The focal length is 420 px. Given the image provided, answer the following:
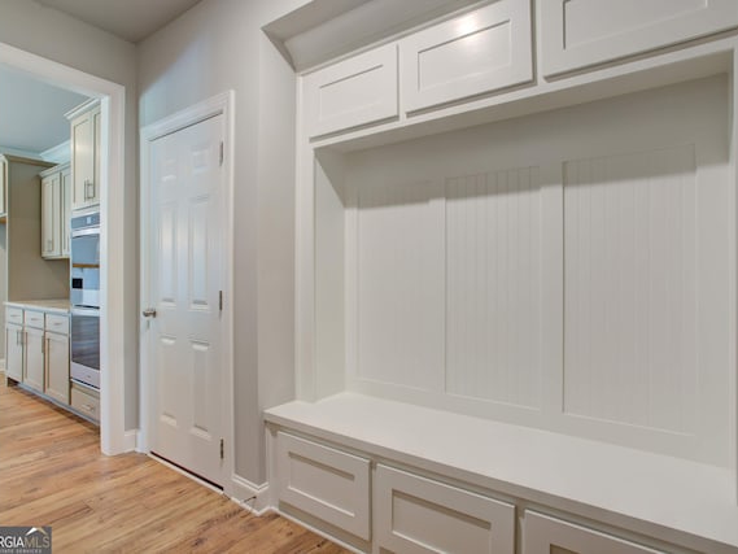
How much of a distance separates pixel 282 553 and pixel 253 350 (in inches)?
35.0

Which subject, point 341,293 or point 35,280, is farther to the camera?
point 35,280

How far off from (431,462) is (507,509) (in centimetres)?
29

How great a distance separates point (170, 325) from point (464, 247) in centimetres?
184

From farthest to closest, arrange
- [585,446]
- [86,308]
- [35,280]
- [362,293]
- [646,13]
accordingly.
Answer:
[35,280]
[86,308]
[362,293]
[585,446]
[646,13]

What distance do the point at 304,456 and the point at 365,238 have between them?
3.73 feet

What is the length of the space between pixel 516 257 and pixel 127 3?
8.38 ft

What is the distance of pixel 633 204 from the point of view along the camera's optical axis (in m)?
1.58

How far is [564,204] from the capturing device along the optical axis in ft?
5.63

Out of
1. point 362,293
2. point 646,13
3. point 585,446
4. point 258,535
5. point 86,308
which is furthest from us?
point 86,308

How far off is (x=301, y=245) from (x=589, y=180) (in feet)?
4.53

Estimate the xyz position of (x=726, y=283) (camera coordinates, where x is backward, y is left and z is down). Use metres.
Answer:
(-1.41, -1.22, 0.02)

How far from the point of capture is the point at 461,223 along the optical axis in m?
2.00

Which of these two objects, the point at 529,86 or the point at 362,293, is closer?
the point at 529,86

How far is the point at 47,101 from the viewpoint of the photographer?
3778mm

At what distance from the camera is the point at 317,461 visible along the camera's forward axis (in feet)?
6.30

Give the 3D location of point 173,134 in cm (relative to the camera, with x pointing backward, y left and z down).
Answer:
(-262, 118, -86)

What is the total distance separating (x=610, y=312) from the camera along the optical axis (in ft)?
5.35

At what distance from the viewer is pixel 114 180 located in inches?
110

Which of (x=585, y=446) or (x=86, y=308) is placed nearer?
(x=585, y=446)

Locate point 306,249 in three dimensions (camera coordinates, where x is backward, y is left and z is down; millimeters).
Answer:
(-2234, 323, -143)

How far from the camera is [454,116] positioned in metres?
1.76

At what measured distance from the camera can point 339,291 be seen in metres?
2.37
